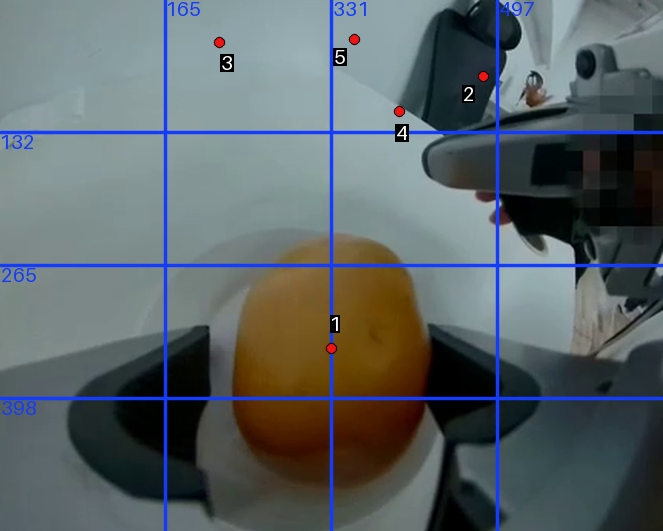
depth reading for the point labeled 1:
7.0 cm
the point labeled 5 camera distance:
37.3 cm
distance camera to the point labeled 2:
63.3 cm
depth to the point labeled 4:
33.2 cm
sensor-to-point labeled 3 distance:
23.8 cm
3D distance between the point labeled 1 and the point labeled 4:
40.4 cm
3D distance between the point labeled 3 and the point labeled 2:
97.2 cm
